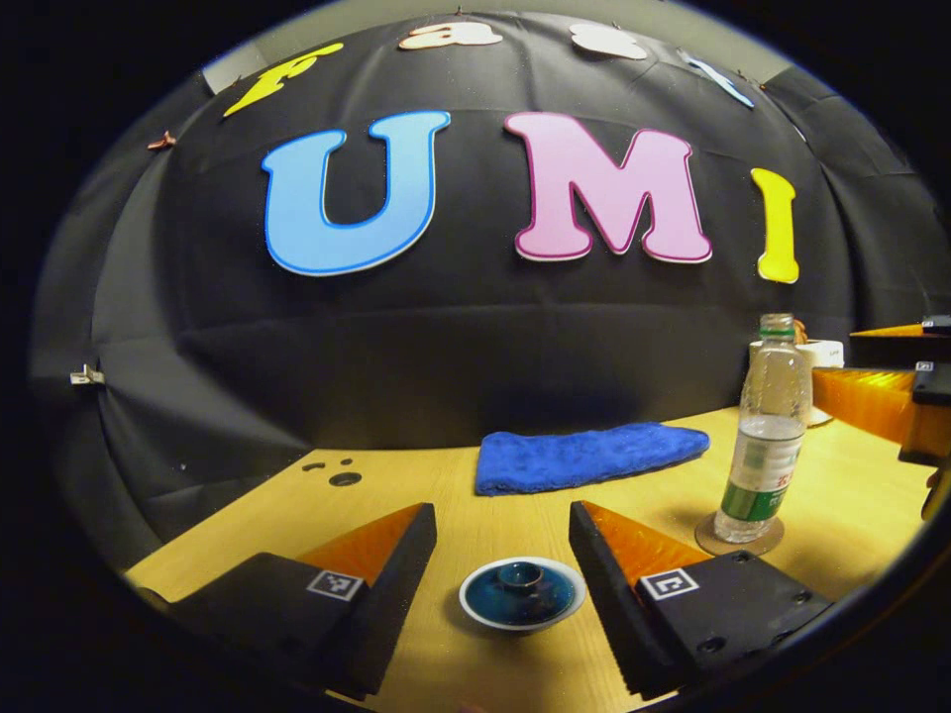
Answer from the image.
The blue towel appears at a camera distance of 43.6cm.
